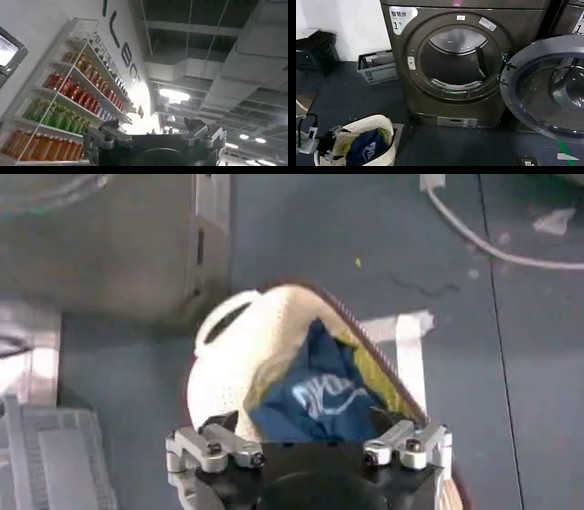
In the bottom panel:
Give me the depth of point (355, 431). Answer in millimeters. 604
